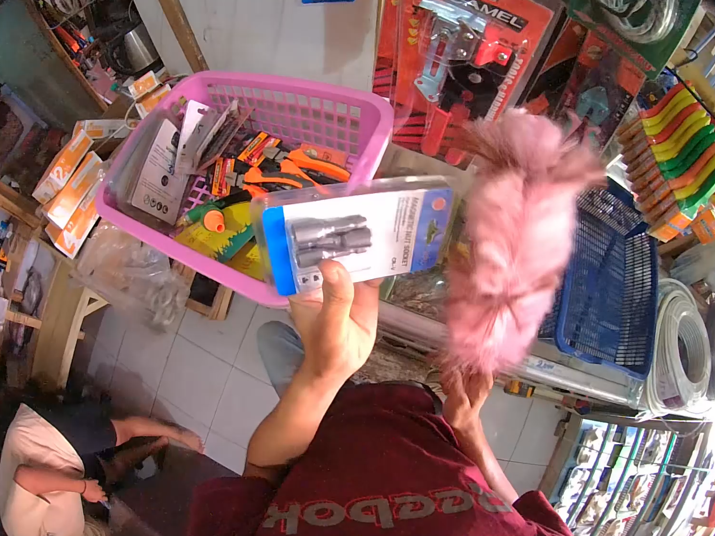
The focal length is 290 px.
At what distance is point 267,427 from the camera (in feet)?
0.94

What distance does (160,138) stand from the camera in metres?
0.34

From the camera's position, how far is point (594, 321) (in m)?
0.40

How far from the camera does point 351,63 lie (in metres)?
0.47

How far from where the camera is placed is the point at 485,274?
7.17 inches

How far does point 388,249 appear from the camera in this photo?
20.1 centimetres

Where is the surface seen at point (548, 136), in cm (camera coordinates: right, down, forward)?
(11.6, -8.0, 13.6)

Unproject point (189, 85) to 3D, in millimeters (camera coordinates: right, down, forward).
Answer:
(-295, -325, 379)

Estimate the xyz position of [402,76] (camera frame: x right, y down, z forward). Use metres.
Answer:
(0.045, -0.187, 0.239)

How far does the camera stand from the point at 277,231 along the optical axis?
0.17m

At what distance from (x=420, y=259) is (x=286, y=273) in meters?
0.10

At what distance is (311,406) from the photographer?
0.25 m

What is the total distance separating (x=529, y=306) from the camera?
20.8 centimetres
